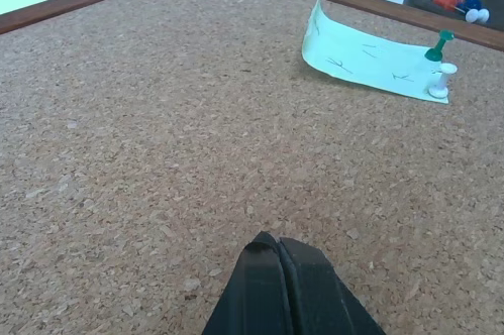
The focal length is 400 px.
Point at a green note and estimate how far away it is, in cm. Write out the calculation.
Position in the image: (372, 50)
Opposite edges: (307, 28), (429, 84)
Apparent size = √((429 − 307)² + (84 − 28)²) = 134 px
Real size ≈ 6.4 cm
Depth = focal length × real size / apparent size = 400 × 6.4 / 134 = 19.1 cm
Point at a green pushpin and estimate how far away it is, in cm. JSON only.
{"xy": [440, 42], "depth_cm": 18.3}
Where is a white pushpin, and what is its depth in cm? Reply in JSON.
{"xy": [440, 80], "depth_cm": 17.0}
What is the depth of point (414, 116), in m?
0.16
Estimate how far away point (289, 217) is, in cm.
11.9
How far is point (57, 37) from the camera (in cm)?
19.7
